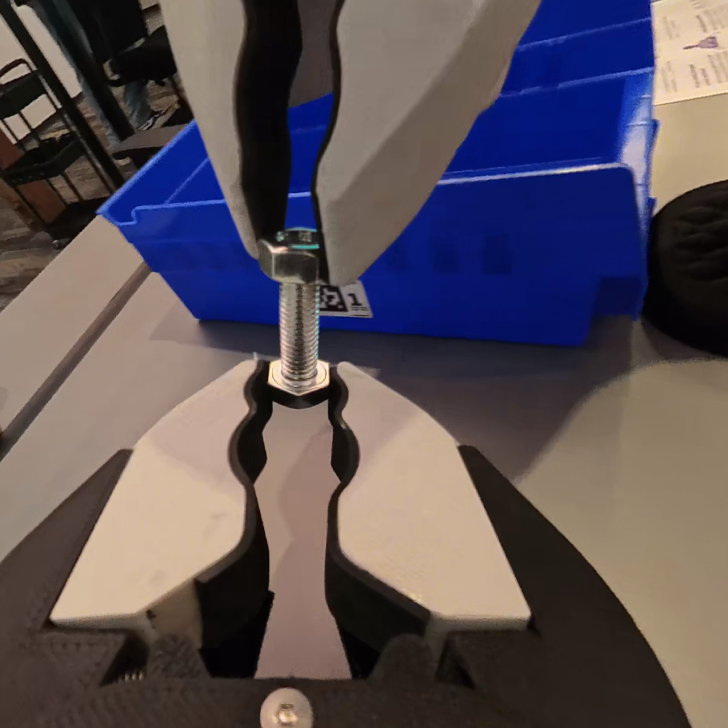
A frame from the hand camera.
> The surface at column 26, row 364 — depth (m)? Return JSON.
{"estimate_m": 0.366}
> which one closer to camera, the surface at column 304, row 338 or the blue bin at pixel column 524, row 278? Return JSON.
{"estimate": "surface at column 304, row 338"}
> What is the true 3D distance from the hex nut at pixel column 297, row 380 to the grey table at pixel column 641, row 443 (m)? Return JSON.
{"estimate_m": 0.169}
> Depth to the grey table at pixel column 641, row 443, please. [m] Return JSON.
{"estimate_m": 0.214}
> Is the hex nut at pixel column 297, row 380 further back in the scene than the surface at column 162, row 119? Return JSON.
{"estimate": false}
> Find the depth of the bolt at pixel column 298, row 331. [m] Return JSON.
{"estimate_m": 0.110}
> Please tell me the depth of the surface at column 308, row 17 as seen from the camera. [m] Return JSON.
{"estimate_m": 0.112}
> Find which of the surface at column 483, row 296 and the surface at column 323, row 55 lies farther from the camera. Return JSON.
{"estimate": "surface at column 483, row 296"}
